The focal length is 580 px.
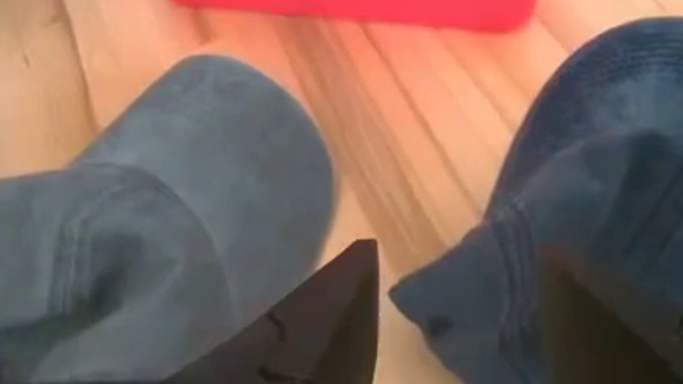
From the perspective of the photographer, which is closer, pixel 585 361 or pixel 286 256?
pixel 585 361

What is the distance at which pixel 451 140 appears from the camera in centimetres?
29.9

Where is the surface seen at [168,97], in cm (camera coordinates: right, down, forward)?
(-8.2, -4.6, 28.9)

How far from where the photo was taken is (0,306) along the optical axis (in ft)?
0.818

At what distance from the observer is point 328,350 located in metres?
0.066

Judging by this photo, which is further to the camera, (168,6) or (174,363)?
(168,6)

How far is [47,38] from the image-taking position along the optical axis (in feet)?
1.281

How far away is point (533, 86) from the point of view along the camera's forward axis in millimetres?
306

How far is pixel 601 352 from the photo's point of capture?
3.03 inches

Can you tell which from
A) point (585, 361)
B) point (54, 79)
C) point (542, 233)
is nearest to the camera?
point (585, 361)

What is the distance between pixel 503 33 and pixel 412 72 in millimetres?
59

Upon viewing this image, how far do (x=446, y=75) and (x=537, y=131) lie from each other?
0.070 meters

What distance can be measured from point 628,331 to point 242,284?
20.1 cm

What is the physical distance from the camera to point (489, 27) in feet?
1.061

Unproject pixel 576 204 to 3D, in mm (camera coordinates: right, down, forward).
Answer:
(87, 5, 204)

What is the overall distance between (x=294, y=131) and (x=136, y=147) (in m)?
0.071

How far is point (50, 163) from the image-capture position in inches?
13.34

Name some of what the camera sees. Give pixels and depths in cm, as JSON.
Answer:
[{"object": "dark blue hat", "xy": [682, 181], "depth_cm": 20.6}, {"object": "grey-blue hat", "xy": [126, 252], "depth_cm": 23.4}]
